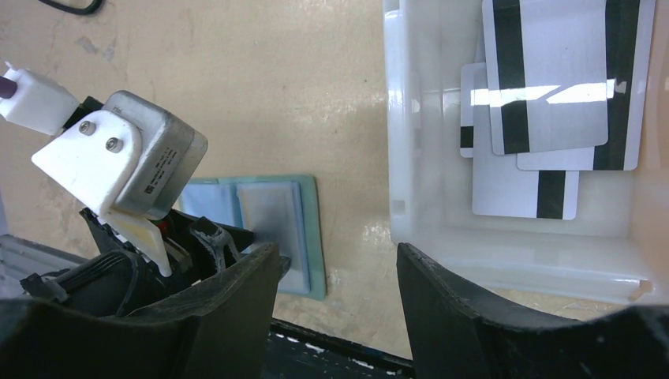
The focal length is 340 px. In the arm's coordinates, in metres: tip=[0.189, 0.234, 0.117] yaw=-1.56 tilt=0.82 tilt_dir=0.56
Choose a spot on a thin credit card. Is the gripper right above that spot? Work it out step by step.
Thin credit card: at (544, 33)
Going straight down, the gripper lands at: (408, 214)
Offset right in the image ≈ 0.074 m
Offset up in the image ≈ 0.104 m
Image right, in the arm's axes = (cos(yaw), sin(yaw)) = (cos(-1.56), sin(-1.56)) = (0.011, -1.000)
Image up, in the arm's axes = (-sin(yaw), cos(yaw)) = (1.000, 0.011)
Move = offset right × image right + offset up × image up = 0.074 × (0.011, -1.000) + 0.104 × (1.000, 0.011) = (0.105, -0.073) m
Target = tip + move = (0.189, 0.234) + (0.105, -0.073) = (0.294, 0.161) m
Length of the move = √(0.105² + (-0.073)²) = 0.128 m
Lined up (within 0.02 m)? 0.128 ≥ 0.02, so no
